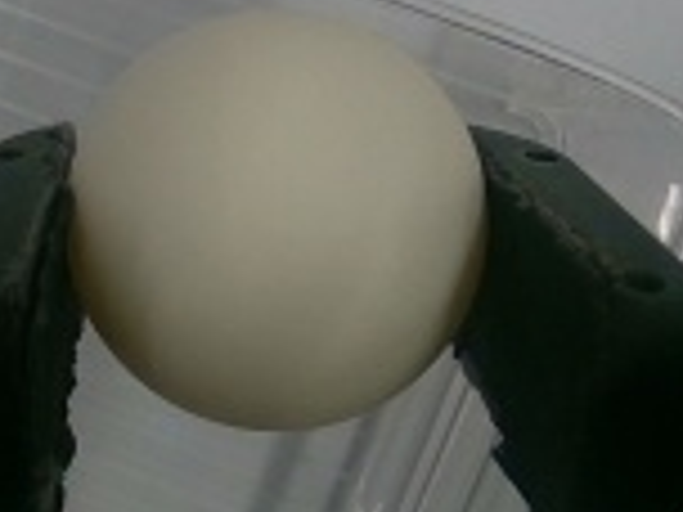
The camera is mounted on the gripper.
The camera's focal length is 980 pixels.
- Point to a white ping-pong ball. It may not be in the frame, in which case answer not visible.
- (276, 217)
